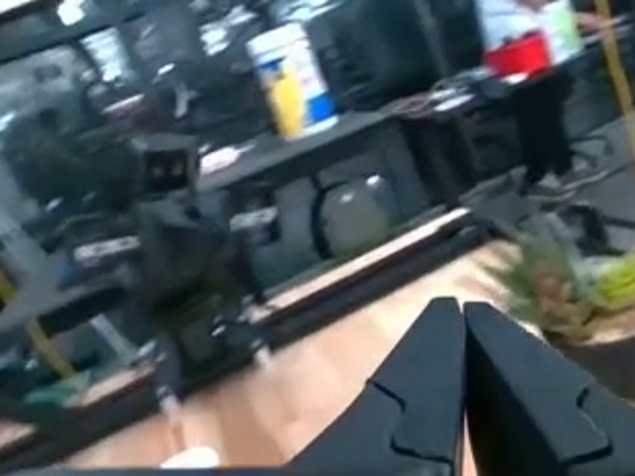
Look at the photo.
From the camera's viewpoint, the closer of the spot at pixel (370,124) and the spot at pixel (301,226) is the spot at pixel (370,124).
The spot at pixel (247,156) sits 141cm from the camera.
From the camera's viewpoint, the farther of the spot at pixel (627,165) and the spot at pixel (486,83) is the spot at pixel (627,165).
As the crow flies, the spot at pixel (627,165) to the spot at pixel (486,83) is 137cm.
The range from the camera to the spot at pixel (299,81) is 132cm.
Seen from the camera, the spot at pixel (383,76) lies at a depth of 355cm.
